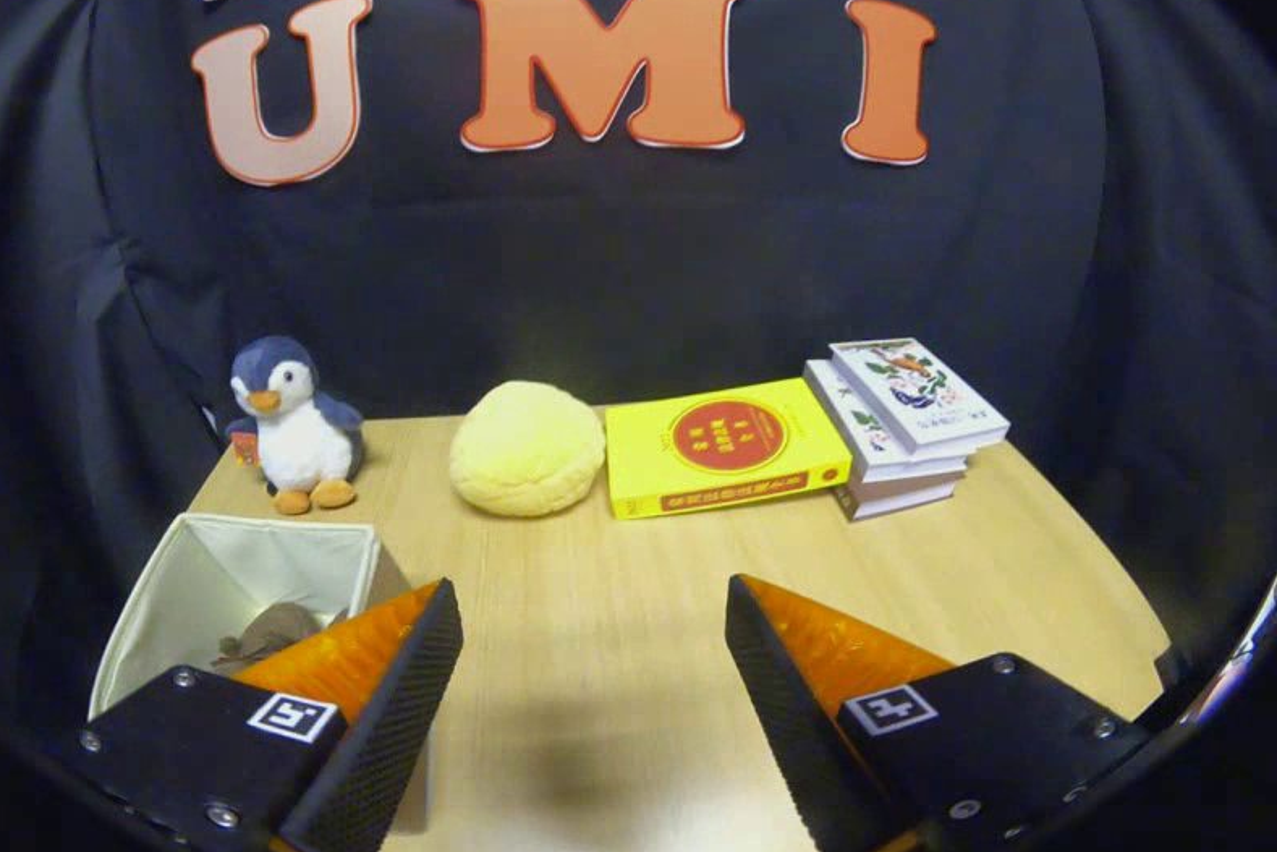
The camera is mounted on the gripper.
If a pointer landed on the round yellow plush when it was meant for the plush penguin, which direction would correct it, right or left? left
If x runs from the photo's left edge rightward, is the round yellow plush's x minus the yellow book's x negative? yes
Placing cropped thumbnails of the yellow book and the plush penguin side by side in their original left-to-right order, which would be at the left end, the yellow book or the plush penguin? the plush penguin
